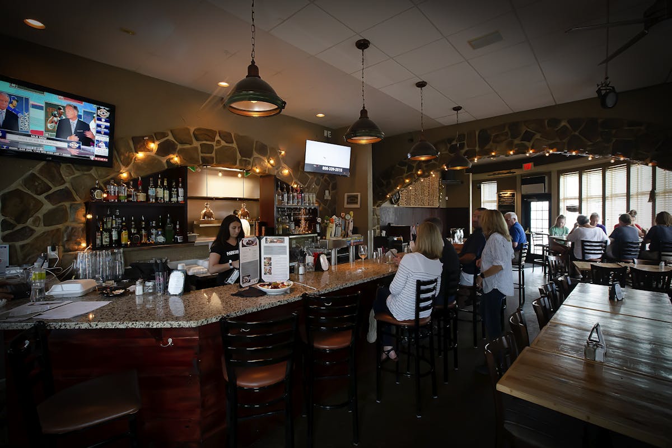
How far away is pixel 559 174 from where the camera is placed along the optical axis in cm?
1026

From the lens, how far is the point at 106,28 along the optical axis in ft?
11.1

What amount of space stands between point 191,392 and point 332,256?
2.17 meters

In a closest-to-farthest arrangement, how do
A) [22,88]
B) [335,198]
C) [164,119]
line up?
[22,88]
[164,119]
[335,198]

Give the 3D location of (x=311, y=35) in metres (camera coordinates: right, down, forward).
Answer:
(-0.27, -2.06, 3.49)

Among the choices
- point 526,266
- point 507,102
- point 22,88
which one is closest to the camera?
point 22,88

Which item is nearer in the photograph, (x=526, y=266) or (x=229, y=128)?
(x=229, y=128)

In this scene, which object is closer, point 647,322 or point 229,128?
point 647,322

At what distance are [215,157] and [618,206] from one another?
995 centimetres

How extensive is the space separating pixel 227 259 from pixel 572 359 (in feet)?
11.3

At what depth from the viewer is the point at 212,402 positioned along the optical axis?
2.15 m

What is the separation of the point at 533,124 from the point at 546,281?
415 centimetres

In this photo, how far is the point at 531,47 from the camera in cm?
381

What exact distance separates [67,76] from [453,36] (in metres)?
4.59

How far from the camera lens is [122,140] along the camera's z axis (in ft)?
14.3

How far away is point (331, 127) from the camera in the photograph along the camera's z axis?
23.9ft

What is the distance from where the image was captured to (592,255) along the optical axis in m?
6.31

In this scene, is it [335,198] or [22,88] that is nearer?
[22,88]

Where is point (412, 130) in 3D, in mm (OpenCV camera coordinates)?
(1838, -2242, 7691)

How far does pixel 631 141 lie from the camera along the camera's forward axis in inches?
205

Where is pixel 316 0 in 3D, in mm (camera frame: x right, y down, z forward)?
(-176, -2034, 2916)

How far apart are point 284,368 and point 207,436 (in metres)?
0.72

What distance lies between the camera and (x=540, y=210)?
434 inches
